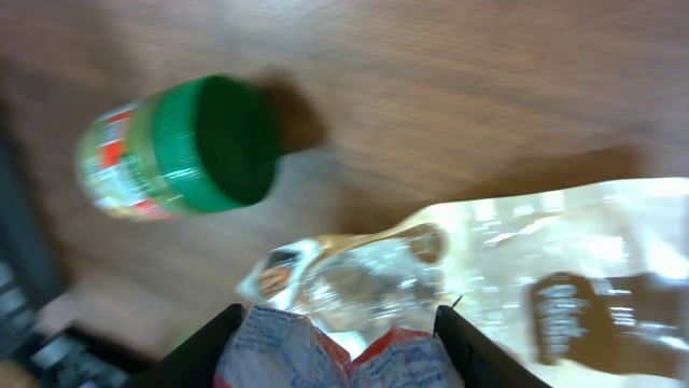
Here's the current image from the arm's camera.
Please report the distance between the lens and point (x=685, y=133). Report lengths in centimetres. 13.8 cm
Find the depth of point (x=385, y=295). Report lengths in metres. 0.204 m
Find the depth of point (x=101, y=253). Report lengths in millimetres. 335 mm
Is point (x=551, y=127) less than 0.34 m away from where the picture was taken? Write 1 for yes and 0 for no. 1
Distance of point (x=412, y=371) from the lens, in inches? 2.9 in
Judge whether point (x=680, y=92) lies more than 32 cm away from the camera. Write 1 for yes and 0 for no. 0
